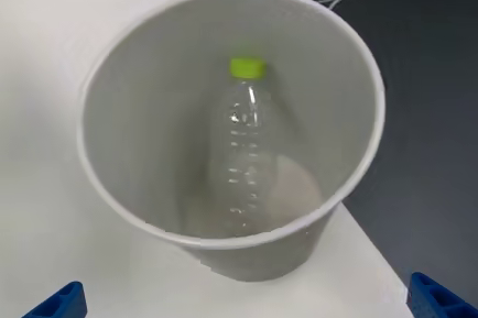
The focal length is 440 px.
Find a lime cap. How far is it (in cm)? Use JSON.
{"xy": [236, 67], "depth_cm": 37.3}
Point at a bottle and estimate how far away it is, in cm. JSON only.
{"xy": [242, 160], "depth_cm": 40.1}
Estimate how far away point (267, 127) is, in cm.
39.5
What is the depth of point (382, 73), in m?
1.441
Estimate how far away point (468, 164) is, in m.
1.271
